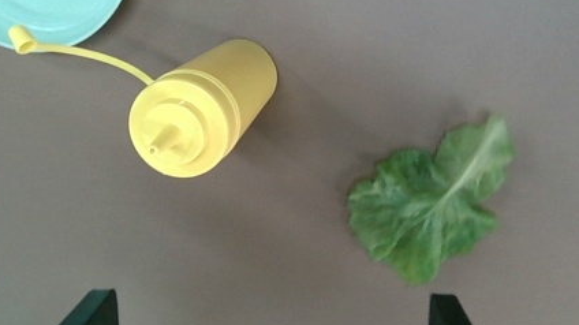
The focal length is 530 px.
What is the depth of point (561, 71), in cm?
43.0
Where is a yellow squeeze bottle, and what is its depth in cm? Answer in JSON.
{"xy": [190, 115], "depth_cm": 29.8}
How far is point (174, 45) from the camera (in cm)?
46.8
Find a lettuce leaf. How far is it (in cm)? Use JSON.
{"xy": [417, 215], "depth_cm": 46.3}
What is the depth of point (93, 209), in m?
0.523
